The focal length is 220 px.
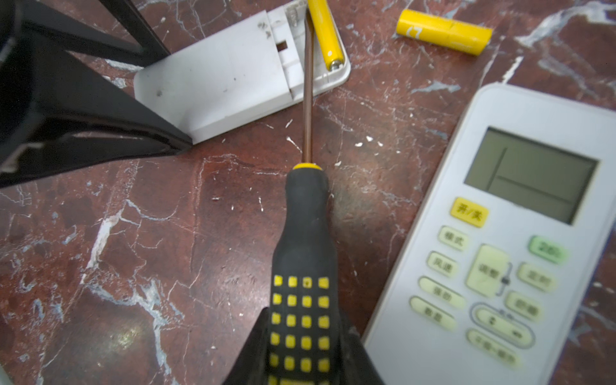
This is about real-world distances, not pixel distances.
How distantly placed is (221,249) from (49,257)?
0.478 feet

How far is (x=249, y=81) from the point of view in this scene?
118 millimetres

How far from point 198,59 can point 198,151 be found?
0.05 meters

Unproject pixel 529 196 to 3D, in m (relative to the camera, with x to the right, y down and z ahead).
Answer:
(0.087, 0.001, 0.082)

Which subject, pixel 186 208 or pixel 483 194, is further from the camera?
pixel 186 208

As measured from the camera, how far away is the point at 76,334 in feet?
0.47

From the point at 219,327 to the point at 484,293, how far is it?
12.5cm

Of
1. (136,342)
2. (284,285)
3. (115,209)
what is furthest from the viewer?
(115,209)

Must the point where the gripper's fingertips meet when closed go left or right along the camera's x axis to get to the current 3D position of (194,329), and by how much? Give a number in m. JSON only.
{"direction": "left", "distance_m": 0.059}

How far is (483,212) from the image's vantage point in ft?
0.28

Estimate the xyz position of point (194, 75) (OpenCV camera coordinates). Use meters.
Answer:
(-0.061, -0.064, 0.126)

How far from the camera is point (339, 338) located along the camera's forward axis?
6.7cm

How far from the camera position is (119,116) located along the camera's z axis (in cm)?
7.8

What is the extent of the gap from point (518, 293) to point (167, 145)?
0.16 metres

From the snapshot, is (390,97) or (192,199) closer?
(390,97)

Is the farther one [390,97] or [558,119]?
[390,97]

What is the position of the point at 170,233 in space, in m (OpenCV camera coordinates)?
(-0.082, 0.024, 0.138)

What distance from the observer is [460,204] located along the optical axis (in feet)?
0.28

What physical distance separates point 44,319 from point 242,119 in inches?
7.68

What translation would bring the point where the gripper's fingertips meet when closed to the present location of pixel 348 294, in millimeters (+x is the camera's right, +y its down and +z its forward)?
(25, -4, 13)

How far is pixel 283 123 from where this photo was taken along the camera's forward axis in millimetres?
130

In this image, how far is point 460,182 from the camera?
88mm

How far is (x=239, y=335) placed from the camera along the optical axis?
11.7 cm

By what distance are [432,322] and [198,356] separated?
12.1 cm

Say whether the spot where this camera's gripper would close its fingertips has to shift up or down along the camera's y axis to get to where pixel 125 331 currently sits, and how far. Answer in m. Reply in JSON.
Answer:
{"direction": "down", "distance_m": 0.030}

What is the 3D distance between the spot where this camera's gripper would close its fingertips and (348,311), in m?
0.03

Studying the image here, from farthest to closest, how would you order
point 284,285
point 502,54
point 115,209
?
1. point 115,209
2. point 502,54
3. point 284,285
